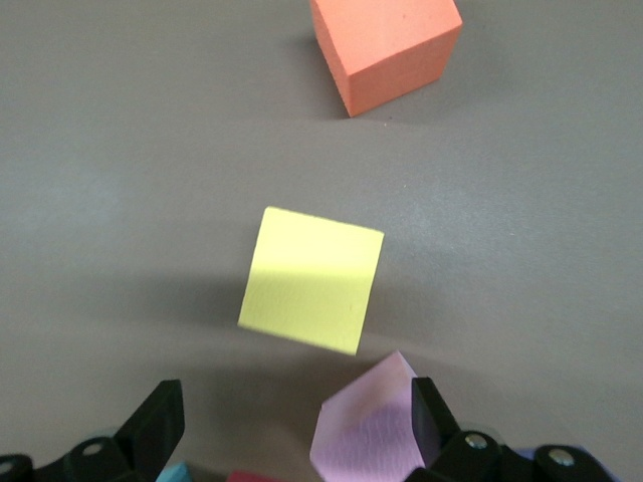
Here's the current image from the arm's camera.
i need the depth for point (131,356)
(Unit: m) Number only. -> 0.254
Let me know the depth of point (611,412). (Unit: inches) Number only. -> 8.9
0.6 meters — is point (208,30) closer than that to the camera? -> yes
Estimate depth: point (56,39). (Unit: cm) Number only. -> 27.2
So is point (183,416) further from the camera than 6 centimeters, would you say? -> yes
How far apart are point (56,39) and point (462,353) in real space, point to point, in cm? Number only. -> 34.7
